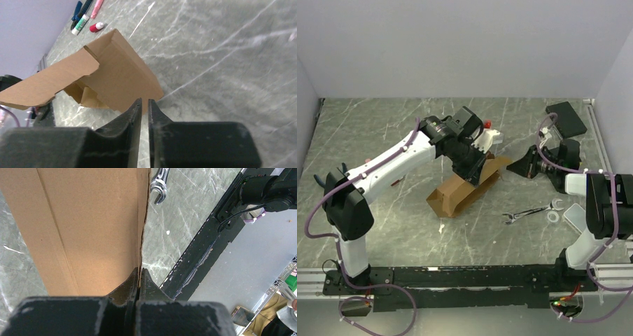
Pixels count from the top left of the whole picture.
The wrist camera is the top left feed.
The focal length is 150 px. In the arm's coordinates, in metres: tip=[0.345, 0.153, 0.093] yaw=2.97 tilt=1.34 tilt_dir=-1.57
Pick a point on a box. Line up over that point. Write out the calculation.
Box: at (115, 75)
Where the gripper would land: (184, 116)
Error right in the picture: about -0.031 m
Error up in the picture: about 0.033 m
Picture right, in the arm's axes = (cos(yaw), sin(yaw)) = (cos(2.97), sin(2.97)) = (-0.985, 0.171)
Picture up, in the arm's axes = (-sin(yaw), cos(yaw)) = (-0.171, -0.985)
Move = error right * picture right + error up * picture up = -0.031 * (-0.985, 0.171) + 0.033 * (-0.171, -0.985) = (0.025, -0.038) m
New position = tip + move = (0.345, 0.153) + (0.025, -0.038) = (0.370, 0.115) m
Length of the move = sqrt(0.025^2 + (-0.038)^2) = 0.045 m
Lined up to begin with (within 0.02 m)? 0.045 >= 0.02, so no
